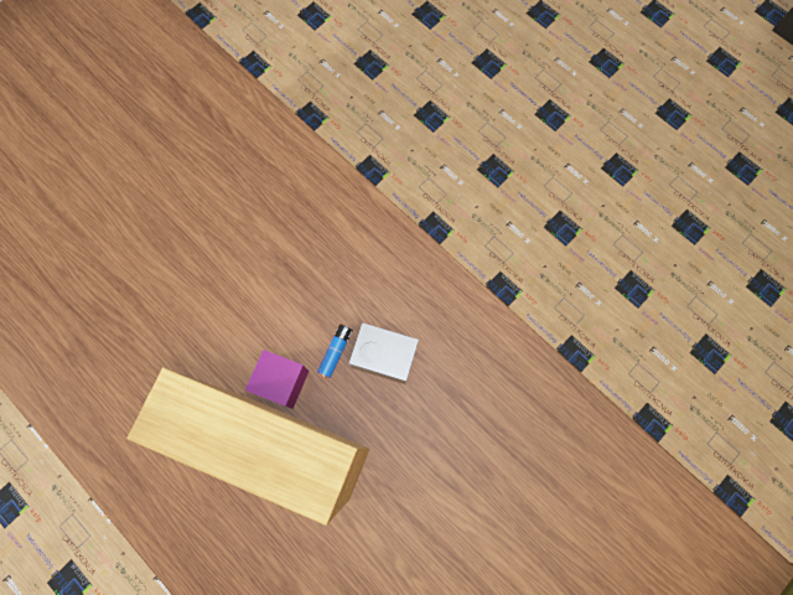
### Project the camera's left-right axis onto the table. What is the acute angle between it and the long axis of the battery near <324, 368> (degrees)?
66°

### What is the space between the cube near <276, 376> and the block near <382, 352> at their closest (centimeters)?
5.2 cm

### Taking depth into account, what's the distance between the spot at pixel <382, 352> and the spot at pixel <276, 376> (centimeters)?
12.3 cm

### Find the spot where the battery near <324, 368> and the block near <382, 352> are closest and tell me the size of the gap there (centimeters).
1.2 cm

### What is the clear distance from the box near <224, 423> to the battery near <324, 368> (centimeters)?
5.7 cm

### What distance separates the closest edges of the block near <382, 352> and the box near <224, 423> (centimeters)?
8.0 cm

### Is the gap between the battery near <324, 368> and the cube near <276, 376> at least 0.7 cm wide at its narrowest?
Yes

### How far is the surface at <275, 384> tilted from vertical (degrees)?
90°

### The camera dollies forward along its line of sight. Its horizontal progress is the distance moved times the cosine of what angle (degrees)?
75°

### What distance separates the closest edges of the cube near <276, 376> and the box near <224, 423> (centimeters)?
0.7 cm

